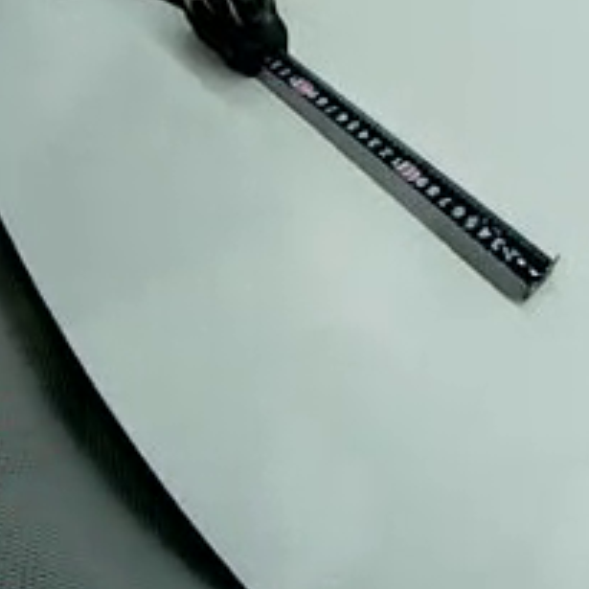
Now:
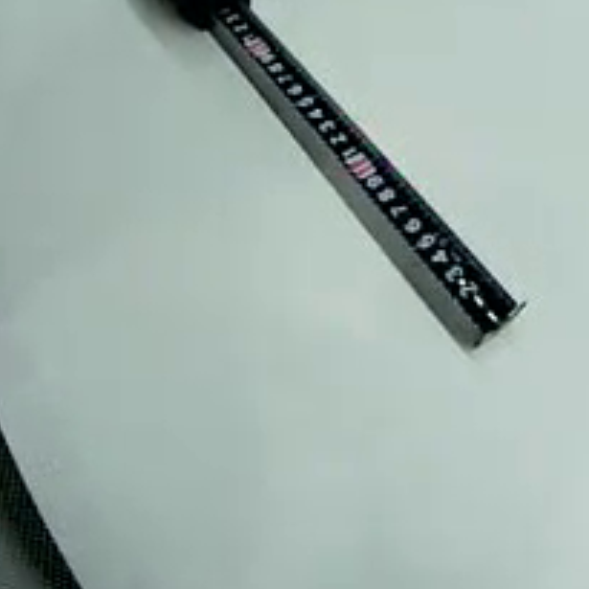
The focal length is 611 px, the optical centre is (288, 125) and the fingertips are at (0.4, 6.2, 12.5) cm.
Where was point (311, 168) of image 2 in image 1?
[366, 179]
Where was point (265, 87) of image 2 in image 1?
[315, 119]
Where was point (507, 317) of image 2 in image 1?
[546, 271]
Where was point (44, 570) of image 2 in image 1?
[186, 560]
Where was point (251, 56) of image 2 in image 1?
[299, 94]
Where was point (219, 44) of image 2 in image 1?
[268, 88]
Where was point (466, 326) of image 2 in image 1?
[513, 283]
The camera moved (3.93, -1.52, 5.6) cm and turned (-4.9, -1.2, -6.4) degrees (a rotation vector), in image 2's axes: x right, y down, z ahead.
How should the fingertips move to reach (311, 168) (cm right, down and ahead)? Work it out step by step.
Same point in image 1: (366, 179)
Lens distortion: small
With the camera's turn undone = (366, 179) rotated by (4.9, 1.2, 6.4) degrees = (375, 136)
Parallax in x = 375 − 311 = 64 px
Pixels from centre = 375 − 288 = 87 px
Depth = (focal length × move right − pixels from centre × move ahead) ÷ parallax = (611 × 3.93 − 87 × 5.6) ÷ 64 = (2401.23 − 487.2) ÷ 64 = 1914.03 ÷ 64 = 29.9 cm
Right of the camera = (x − centre x) × depth ÷ focal length = (311 − 288) × 29.9 ÷ 611 = 1.1 cm
Down from the camera = (y − centre y) × depth ÷ focal length = (168 − 125) × 29.9 ÷ 611 = 2.1 cm
From the fingertips = (right, down, depth) − fingertips = (1.1, 2.1, 29.9) − (0.4, 6.2, 12.5) = (0.7, -4.1, 17.4) cm
Would closing now pinch that exact spot? no
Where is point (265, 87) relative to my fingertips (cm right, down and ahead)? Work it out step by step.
Same point in image 1: (315, 119)
Lens distortion: small
With the camera's turn undone = (315, 119) rotated by (4.9, 1.2, 6.4) degrees = (331, 70)
Parallax in x = 331 − 265 = 66 px
Pixels from centre = 331 − 288 = 43 px
Depth = (focal length × move right − pixels from centre × move ahead) ÷ parallax = (611 × 3.93 − 43 × 5.6) ÷ 66 = (2401.23 − 240.8) ÷ 66 = 2160.43 ÷ 66 = 32.7 cm
Right of the camera = (x − centre x) × depth ÷ focal length = (265 − 288) × 32.7 ÷ 611 = -1.2 cm
Down from the camera = (y − centre y) × depth ÷ focal length = (87 − 125) × 32.7 ÷ 611 = -2.0 cm
From the fingertips = (right, down, depth) − fingertips = (-1.2, -2.0, 32.7) − (0.4, 6.2, 12.5) = (-1.6, -8.2, 20.2) cm
Would closing now pinch that exact spot? no
